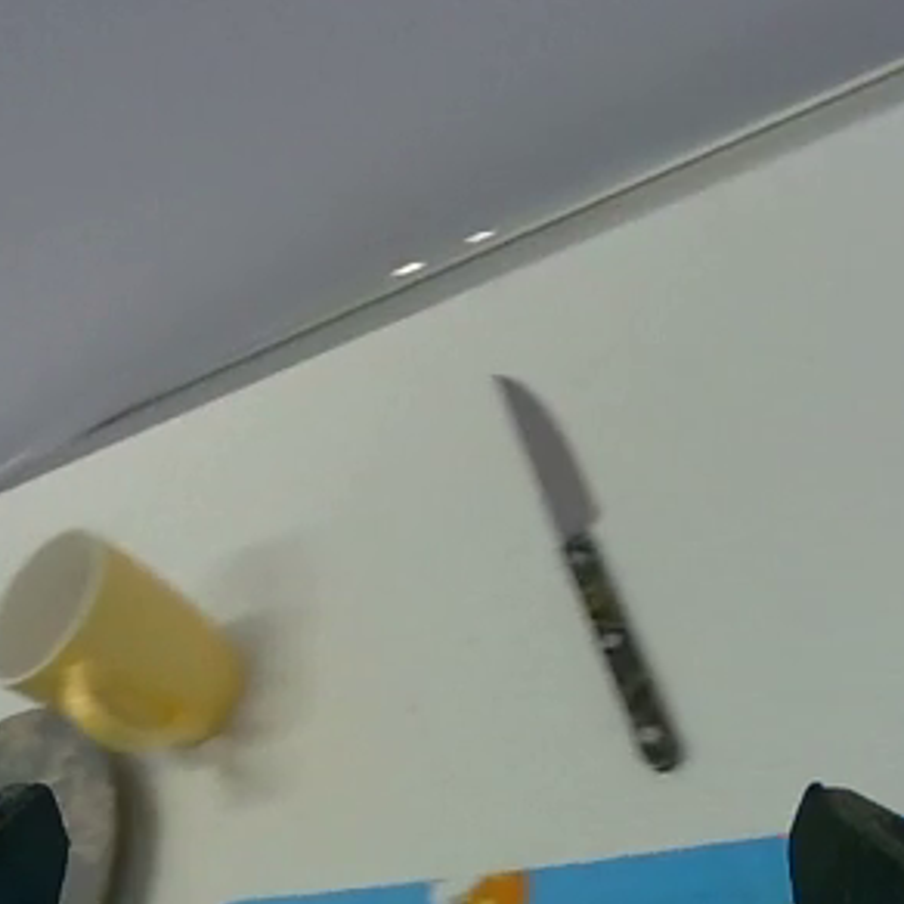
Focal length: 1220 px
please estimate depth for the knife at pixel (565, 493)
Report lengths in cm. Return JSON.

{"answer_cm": 51.8}

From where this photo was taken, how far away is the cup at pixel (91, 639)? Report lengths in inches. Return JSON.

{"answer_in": 20.6}

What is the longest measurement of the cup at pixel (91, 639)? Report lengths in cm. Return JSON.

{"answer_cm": 11.9}

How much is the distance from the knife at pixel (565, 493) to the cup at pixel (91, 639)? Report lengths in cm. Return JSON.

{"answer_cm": 21.2}

